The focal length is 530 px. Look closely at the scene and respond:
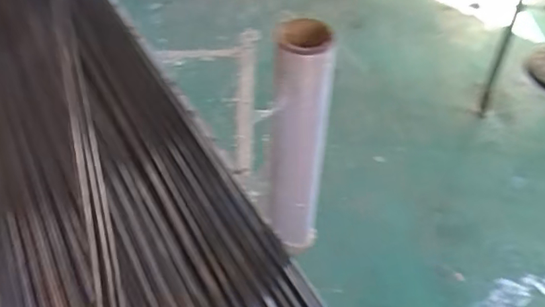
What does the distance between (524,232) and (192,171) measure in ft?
3.85

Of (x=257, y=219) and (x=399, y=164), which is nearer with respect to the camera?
(x=257, y=219)

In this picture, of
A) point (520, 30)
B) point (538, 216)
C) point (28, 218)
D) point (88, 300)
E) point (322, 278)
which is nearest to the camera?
point (88, 300)

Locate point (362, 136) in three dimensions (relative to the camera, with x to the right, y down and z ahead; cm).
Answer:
(33.4, -6.2, 195.9)

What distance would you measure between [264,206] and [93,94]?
0.67 m

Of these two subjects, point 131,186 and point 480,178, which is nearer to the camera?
point 131,186

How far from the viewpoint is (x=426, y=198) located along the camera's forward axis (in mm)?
1853

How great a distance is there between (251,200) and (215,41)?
164.8cm

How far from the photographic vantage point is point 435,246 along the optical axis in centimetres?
171.8

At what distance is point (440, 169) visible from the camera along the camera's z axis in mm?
1893

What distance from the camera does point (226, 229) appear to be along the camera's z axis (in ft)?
3.76

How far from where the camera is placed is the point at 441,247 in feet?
5.66

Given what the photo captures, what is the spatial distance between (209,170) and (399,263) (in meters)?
0.78

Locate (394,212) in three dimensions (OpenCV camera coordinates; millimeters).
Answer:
(418, 201, 1813)

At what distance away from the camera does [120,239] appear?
114.1cm

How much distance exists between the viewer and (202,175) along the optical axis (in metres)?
1.23

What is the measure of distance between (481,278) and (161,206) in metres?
1.04

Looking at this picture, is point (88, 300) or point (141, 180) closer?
point (88, 300)

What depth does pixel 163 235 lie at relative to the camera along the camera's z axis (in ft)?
3.77

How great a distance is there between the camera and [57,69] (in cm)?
154.3

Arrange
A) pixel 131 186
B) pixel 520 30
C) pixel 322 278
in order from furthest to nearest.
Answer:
1. pixel 520 30
2. pixel 322 278
3. pixel 131 186

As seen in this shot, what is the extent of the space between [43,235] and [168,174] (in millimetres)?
300

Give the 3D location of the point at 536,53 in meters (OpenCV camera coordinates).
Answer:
(1.074, -0.405, 2.149)
